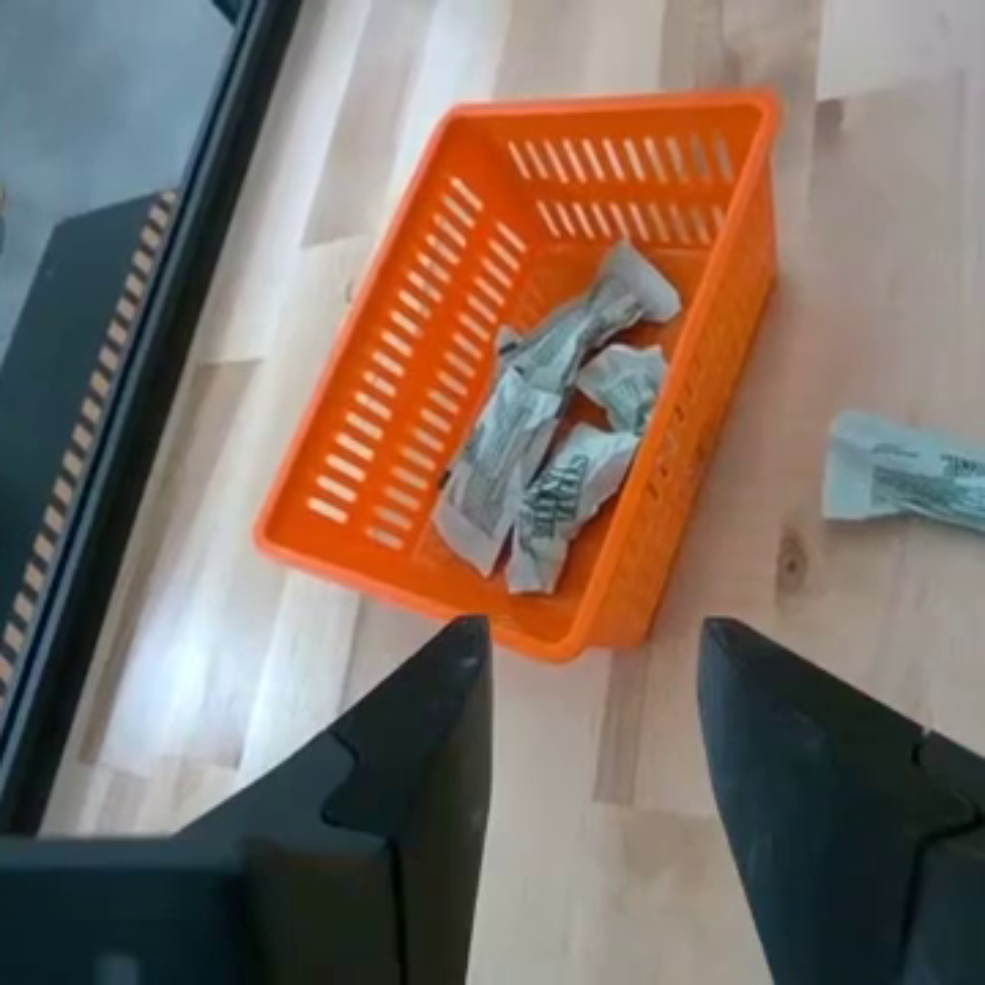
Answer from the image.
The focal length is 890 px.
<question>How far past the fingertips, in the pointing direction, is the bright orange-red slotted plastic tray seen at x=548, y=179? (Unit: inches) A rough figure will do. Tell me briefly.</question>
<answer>Around 8in forward.</answer>
